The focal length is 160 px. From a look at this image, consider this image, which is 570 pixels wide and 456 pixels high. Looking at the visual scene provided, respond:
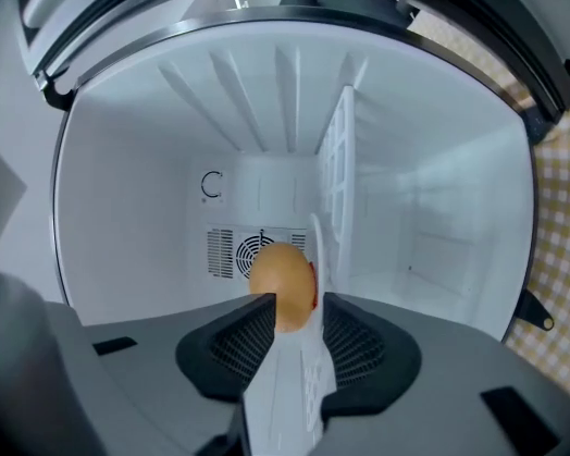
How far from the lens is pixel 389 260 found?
0.884 feet

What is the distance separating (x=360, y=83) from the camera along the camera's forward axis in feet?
0.272

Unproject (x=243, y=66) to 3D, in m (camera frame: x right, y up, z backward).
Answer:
(-0.030, 0.105, -0.079)

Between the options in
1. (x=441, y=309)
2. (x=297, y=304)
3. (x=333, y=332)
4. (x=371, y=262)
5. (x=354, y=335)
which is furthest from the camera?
(x=371, y=262)

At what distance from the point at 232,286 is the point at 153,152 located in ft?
0.810

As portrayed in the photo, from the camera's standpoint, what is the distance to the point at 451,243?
6.06 inches

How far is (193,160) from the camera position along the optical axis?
259mm

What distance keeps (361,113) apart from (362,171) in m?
0.149

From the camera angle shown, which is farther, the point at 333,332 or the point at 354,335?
the point at 333,332

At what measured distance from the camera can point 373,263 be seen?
273 mm

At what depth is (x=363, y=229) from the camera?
267 mm

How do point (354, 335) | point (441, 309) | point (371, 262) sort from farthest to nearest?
1. point (371, 262)
2. point (441, 309)
3. point (354, 335)

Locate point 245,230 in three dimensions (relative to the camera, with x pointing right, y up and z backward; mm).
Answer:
(-68, -4, -278)

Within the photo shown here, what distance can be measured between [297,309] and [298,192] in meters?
0.183

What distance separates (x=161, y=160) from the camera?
194 mm

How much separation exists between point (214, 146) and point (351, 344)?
27.9cm

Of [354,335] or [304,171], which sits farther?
[304,171]

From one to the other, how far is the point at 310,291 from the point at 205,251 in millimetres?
223

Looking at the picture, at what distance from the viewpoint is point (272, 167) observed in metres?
0.262

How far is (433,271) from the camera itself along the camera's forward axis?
0.185 metres

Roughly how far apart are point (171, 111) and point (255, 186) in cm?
16.4

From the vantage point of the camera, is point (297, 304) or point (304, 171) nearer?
point (297, 304)

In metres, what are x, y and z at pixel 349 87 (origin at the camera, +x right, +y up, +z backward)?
(0.045, 0.100, -0.087)
